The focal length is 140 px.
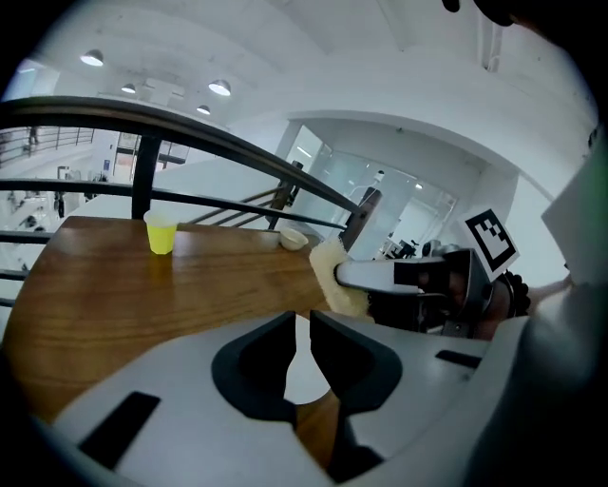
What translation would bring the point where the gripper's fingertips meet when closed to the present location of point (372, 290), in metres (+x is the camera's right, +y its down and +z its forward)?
(0.052, -0.011, 0.005)

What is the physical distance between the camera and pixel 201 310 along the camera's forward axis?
19.2cm

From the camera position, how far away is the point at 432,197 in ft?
8.472

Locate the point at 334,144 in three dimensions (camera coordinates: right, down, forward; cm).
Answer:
(87.9, -274.6, 352.6)

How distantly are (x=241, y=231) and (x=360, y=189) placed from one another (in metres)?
3.501

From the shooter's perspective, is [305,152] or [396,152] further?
[305,152]

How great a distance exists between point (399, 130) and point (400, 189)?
1269mm

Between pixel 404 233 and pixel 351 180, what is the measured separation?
6.423ft

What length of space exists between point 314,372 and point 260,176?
2410 mm

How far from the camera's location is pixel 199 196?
0.423 metres

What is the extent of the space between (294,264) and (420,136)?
11.269 feet

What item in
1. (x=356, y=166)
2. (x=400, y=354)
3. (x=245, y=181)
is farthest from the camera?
(x=356, y=166)

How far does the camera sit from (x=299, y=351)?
0.207m

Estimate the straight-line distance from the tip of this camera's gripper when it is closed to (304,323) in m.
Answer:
0.182

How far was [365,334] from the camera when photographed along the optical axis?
64 millimetres

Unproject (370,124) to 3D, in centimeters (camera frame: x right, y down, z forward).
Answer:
(146.8, -260.8, 248.1)

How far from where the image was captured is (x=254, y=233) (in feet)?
1.687

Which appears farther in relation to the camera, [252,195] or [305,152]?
[305,152]

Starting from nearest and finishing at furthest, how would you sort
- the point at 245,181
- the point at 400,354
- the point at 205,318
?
the point at 400,354 < the point at 205,318 < the point at 245,181

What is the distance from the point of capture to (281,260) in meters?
0.446

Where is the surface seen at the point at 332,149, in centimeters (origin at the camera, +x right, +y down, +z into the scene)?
(86.0, -269.3, 372.9)

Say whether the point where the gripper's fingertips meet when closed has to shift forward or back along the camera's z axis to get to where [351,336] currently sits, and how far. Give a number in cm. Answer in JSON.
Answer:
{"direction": "back", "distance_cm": 4.5}

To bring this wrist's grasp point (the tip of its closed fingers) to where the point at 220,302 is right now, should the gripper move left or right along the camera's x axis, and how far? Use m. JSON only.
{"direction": "left", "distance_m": 0.153}

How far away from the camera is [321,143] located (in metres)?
3.537

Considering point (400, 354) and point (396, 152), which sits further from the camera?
point (396, 152)

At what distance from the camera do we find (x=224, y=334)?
6.2 centimetres

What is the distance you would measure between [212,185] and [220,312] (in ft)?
6.552
